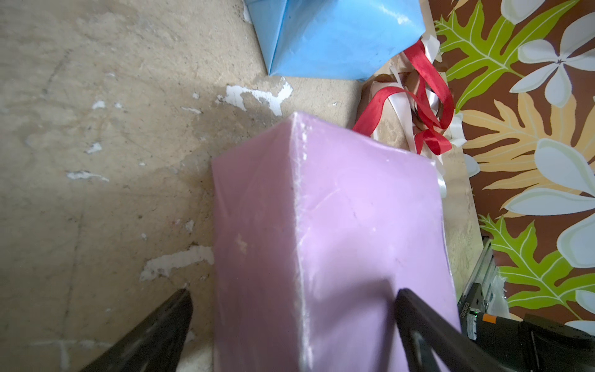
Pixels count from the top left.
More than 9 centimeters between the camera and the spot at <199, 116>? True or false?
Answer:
True.
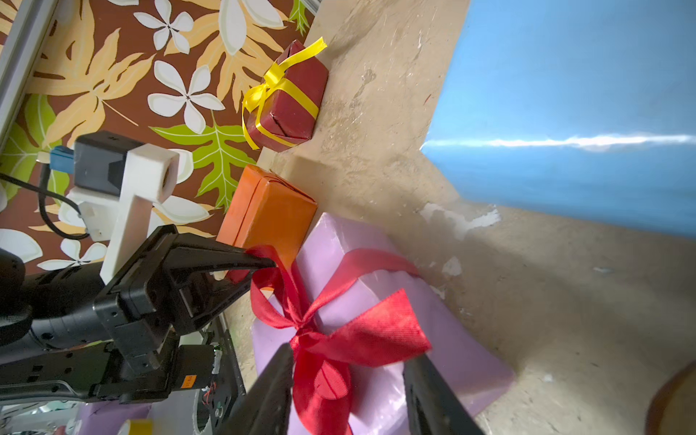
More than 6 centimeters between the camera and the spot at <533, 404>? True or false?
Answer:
True.
